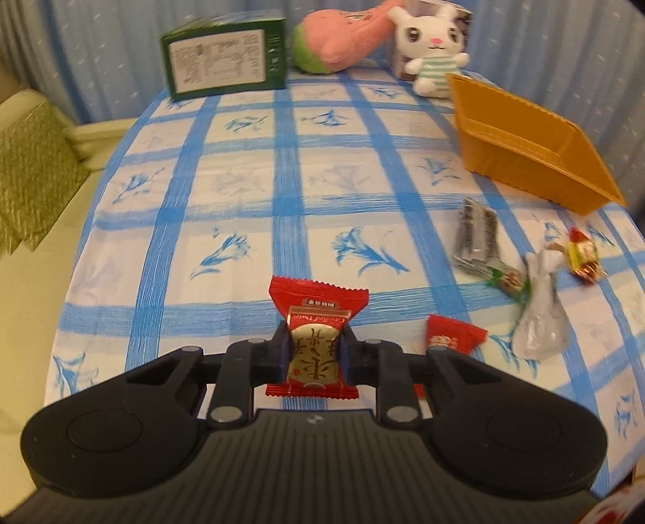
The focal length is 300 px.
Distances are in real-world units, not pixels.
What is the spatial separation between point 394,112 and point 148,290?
40.3 cm

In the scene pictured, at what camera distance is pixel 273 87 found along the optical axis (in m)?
0.444

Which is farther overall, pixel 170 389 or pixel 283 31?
pixel 283 31

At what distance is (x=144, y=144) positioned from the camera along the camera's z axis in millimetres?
347

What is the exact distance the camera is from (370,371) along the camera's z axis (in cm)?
9.4

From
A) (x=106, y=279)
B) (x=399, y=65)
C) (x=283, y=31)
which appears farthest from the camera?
(x=399, y=65)

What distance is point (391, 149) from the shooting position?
34.4cm

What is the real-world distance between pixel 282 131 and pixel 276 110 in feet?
0.208

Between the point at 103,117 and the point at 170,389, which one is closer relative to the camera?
the point at 170,389

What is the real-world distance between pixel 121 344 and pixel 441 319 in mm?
241

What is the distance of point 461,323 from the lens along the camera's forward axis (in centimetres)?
19.5

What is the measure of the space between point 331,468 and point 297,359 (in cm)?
9.0

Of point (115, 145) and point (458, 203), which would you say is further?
point (115, 145)

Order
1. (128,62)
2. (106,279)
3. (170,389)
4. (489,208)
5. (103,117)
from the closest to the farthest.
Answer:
(170,389)
(106,279)
(489,208)
(128,62)
(103,117)

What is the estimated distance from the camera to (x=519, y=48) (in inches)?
20.99

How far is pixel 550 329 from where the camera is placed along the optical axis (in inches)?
7.30

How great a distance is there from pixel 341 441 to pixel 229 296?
0.182 m

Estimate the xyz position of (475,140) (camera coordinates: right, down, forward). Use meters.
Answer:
(0.174, -0.125, 0.276)

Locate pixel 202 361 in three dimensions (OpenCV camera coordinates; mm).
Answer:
(-37, 35, 89)

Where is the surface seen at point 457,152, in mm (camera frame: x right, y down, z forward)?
(190, -135, 350)

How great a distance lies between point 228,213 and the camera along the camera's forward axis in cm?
27.1

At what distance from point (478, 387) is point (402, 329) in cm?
14.6

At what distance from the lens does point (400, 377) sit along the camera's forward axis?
76 mm
